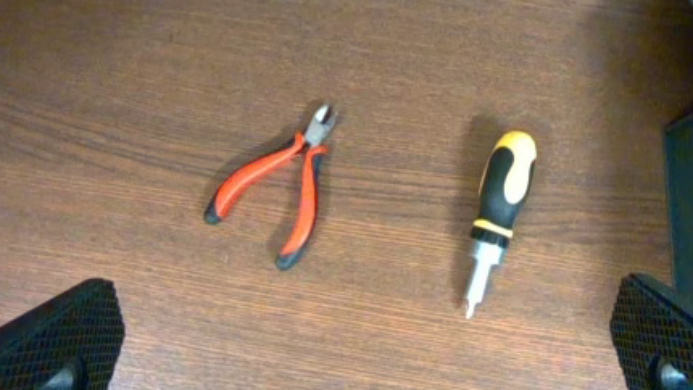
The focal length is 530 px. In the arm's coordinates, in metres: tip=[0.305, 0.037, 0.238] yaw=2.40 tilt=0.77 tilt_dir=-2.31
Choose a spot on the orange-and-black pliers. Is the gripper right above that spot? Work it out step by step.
Orange-and-black pliers: pixel (307, 141)
Going straight down, the gripper lands at: (366, 292)
Offset right in the image: about -0.040 m
Offset up in the image: about 0.097 m
Image right, in the arm's axes = (cos(yaw), sin(yaw)) = (cos(2.40), sin(2.40)) = (-0.737, 0.675)
Image up, in the arm's axes = (-sin(yaw), cos(yaw)) = (-0.675, -0.737)
Move = offset right * image right + offset up * image up = -0.040 * (-0.737, 0.675) + 0.097 * (-0.675, -0.737) = (-0.036, -0.098) m
Target = tip + move = (0.305, 0.037) + (-0.036, -0.098) = (0.269, -0.061) m
Length of the move = sqrt((-0.036)^2 + (-0.098)^2) = 0.104 m
Lined up (within 0.02 m)? 0.104 >= 0.02, so no
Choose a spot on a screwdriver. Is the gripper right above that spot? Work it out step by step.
Screwdriver: pixel (506, 178)
Going straight down, the gripper lands at: (366, 292)
Offset right in the image: about 0.087 m
Offset up in the image: about 0.068 m
Image right, in the arm's axes = (cos(yaw), sin(yaw)) = (cos(2.40), sin(2.40)) = (-0.737, 0.675)
Image up, in the arm's axes = (-sin(yaw), cos(yaw)) = (-0.675, -0.737)
Move = offset right * image right + offset up * image up = 0.087 * (-0.737, 0.675) + 0.068 * (-0.675, -0.737) = (-0.110, 0.009) m
Target = tip + move = (0.305, 0.037) + (-0.110, 0.009) = (0.195, 0.046) m
Length of the move = sqrt((-0.110)^2 + 0.009^2) = 0.110 m
Lined up (within 0.02 m)? 0.110 >= 0.02, so no
